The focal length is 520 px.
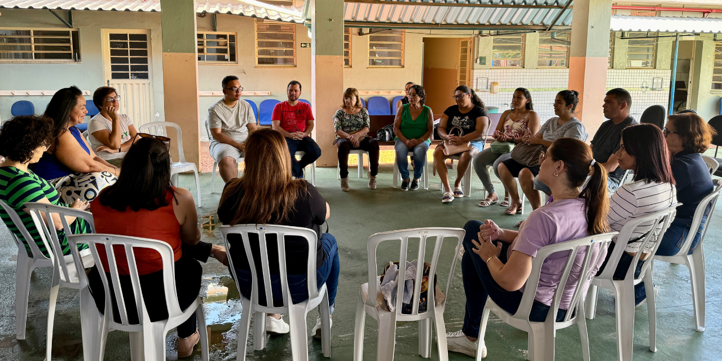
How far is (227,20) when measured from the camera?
9883 mm

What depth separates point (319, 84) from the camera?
23.2 ft

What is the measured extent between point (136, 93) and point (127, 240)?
899 cm

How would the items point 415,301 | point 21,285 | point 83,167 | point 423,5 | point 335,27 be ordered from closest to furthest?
point 415,301
point 21,285
point 83,167
point 335,27
point 423,5

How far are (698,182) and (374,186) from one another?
3619 mm

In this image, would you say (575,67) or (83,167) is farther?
(575,67)

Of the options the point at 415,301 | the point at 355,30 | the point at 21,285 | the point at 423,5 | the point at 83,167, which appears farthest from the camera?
the point at 355,30

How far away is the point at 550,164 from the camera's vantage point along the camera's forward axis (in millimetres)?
2113

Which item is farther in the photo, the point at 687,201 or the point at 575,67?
the point at 575,67

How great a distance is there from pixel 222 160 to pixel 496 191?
3.08 meters

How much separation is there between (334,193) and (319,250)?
3463 millimetres

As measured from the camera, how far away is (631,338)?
2.29 m

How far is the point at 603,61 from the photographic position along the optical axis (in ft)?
24.5

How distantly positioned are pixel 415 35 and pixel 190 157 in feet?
19.5

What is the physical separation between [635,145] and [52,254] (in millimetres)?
2815

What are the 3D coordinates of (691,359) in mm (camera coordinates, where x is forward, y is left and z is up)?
(2400, -1534, -832)

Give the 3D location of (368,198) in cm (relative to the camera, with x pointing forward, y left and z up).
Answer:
(552, -8, -19)

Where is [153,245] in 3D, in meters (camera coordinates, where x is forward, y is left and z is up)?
(1.88, 0.76, -0.24)

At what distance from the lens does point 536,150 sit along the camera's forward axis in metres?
4.60

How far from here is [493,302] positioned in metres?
2.13

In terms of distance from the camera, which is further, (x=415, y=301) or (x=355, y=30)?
(x=355, y=30)

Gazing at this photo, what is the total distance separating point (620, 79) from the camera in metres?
11.3

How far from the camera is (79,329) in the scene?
2.62 metres
